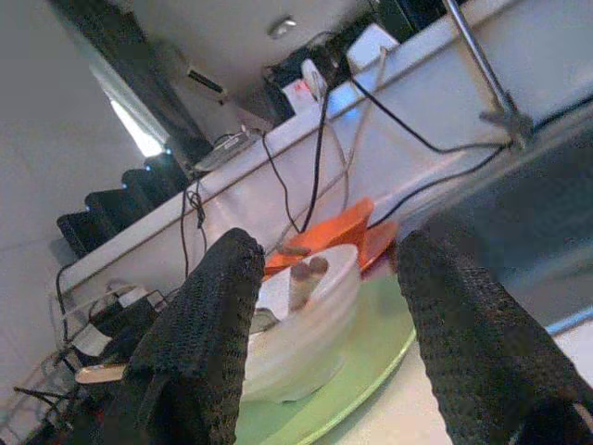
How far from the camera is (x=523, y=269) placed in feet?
1.731

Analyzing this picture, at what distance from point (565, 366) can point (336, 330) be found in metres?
0.186

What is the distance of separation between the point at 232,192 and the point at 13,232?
0.466 metres

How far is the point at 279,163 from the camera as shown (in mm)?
654

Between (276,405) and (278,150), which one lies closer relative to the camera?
(276,405)

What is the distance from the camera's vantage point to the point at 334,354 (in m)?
0.241

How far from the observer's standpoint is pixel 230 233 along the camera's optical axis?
0.329 ft

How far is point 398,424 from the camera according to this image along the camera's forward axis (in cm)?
17.7

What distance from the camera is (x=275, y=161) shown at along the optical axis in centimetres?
65.4

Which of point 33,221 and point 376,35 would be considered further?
point 33,221

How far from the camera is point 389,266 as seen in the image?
1.376 feet

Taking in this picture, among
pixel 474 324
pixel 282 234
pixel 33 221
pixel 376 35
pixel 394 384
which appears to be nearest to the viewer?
pixel 474 324

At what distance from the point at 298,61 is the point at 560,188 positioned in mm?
455

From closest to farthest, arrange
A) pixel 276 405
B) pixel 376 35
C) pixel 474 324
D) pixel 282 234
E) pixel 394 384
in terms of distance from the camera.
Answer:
pixel 474 324
pixel 394 384
pixel 276 405
pixel 376 35
pixel 282 234

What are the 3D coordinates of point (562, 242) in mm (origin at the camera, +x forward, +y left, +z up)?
(521, -369, -28)

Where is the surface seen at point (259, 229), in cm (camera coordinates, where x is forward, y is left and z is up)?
(68.0, 7.4, -1.3)

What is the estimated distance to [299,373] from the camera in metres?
0.229

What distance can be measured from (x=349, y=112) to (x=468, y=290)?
0.583 m

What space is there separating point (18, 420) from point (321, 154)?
2.147ft

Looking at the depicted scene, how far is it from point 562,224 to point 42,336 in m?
0.905

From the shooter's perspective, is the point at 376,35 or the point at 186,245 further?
the point at 186,245

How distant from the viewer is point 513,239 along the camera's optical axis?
0.531m

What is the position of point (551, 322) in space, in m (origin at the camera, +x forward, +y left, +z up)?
(0.184, -0.125, -0.050)
